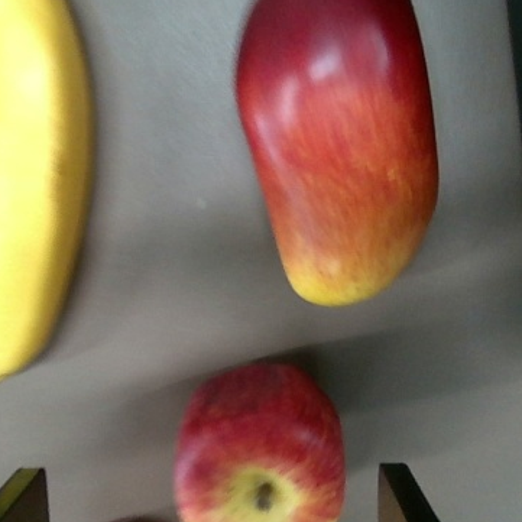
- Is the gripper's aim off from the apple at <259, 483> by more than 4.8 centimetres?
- No
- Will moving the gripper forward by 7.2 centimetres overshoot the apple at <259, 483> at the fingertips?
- Yes
